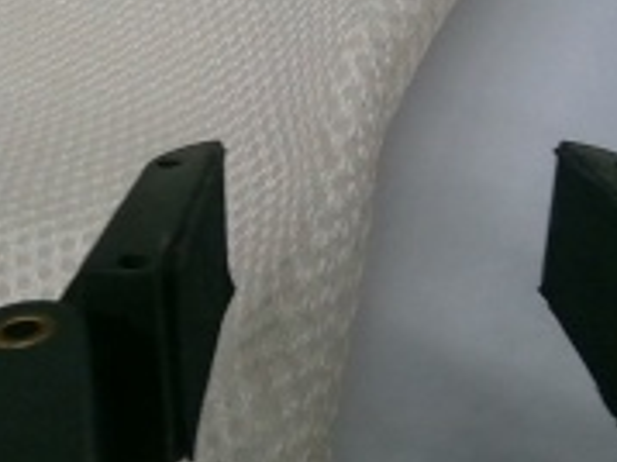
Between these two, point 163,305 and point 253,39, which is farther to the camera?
point 253,39

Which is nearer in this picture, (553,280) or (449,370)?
(553,280)

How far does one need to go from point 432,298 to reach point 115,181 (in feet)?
0.230

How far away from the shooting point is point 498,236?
14.1 cm

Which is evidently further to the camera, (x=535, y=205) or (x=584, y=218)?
(x=535, y=205)

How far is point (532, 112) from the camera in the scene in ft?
0.506

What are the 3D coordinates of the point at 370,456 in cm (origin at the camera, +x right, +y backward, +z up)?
(1.0, -12.6, -3.7)

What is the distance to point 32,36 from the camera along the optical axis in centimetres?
18.8

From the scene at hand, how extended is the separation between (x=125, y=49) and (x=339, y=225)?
0.095m

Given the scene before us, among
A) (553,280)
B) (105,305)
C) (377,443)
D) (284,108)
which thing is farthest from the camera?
(284,108)

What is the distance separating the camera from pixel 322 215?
113mm

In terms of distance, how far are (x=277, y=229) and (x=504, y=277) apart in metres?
0.043

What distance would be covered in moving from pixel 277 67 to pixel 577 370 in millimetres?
89

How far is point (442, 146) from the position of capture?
0.154 metres

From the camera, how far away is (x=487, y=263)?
13.9cm

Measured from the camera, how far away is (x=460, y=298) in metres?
0.136

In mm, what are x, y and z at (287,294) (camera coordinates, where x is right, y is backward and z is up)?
(-3, -109, -9)

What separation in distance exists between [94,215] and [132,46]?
0.053 metres

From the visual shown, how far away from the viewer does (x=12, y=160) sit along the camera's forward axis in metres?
0.166

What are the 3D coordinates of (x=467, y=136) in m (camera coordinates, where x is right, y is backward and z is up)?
(0.033, -0.154, 0.020)

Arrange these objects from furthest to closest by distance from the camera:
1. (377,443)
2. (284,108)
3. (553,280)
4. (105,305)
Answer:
1. (284,108)
2. (377,443)
3. (553,280)
4. (105,305)

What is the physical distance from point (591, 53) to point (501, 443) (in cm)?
8.7

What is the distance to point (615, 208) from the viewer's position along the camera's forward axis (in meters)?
0.083
